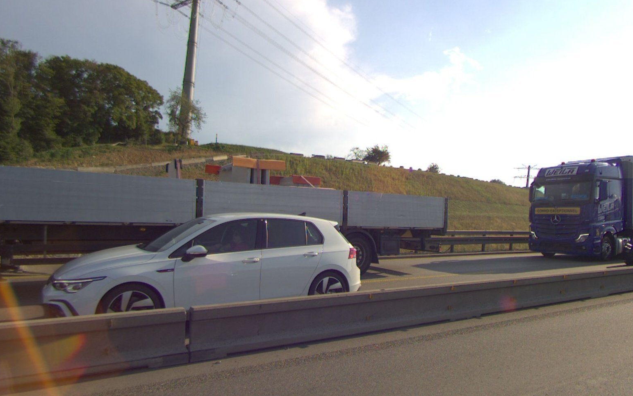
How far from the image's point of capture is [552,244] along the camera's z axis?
51.0 feet

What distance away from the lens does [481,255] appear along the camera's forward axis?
14.8 m

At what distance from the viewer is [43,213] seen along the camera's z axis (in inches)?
254

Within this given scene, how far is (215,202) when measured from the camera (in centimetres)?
789

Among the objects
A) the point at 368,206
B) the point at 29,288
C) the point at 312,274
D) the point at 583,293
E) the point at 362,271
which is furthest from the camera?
the point at 368,206

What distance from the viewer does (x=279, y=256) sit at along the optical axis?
5.41 meters

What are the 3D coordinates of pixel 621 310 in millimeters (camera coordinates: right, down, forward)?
(4948, 1754, 6438)

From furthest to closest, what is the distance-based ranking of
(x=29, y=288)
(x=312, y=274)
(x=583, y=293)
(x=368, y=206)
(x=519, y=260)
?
(x=519, y=260) > (x=368, y=206) > (x=583, y=293) > (x=29, y=288) > (x=312, y=274)

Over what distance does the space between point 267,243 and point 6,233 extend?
4.53m

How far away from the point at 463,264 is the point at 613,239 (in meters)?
8.09

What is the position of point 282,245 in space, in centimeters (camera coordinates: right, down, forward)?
(-46, 62, 544)

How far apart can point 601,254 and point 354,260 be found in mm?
14025

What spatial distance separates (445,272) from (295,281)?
19.6ft

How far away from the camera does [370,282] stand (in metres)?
6.26

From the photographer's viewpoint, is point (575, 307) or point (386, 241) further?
point (386, 241)

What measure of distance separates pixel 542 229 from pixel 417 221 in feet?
27.7

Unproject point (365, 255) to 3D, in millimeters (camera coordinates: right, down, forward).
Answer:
(760, 855, 6248)

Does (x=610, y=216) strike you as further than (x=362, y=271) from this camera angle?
Yes

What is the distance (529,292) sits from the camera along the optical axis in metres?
6.94

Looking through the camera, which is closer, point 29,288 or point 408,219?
point 29,288

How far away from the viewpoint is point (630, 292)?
8.09m

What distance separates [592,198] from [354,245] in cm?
1301

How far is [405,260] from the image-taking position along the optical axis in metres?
12.8
